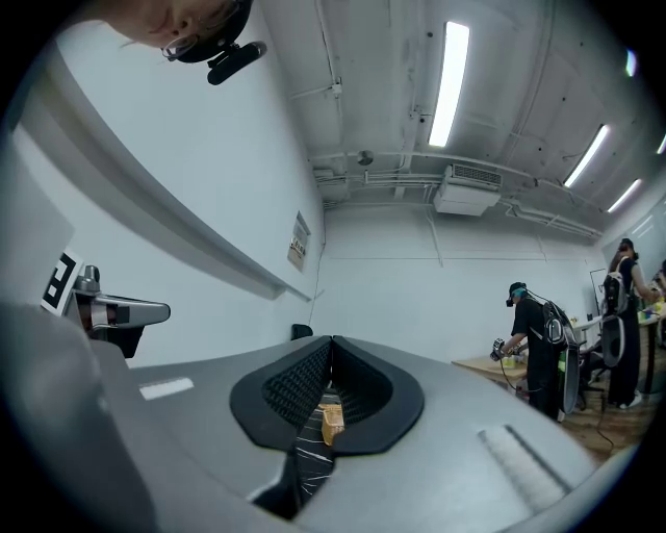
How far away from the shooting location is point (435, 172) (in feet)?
6.644

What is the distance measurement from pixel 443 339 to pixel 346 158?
2.500m

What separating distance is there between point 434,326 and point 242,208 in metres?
2.214

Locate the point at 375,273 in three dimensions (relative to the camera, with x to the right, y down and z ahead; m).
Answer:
(0.553, 0.184, 2.070)

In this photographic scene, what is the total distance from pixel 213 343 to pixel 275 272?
62.3 centimetres

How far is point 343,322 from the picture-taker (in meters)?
1.852

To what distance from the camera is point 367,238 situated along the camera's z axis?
2.305 m

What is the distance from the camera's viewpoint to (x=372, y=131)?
5.180ft

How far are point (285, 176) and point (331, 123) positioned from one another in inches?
35.08

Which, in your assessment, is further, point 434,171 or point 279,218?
point 434,171

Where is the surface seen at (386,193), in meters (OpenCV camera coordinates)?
(0.877, -1.118, 2.436)

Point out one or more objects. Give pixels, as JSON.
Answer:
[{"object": "box", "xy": [331, 422]}]

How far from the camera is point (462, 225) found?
7.017ft

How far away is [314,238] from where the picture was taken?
2043mm

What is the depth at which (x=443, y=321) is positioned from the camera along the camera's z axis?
1.626 metres

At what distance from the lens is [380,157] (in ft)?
6.113

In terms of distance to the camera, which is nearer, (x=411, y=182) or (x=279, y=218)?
(x=279, y=218)

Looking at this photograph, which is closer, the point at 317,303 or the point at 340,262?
the point at 317,303
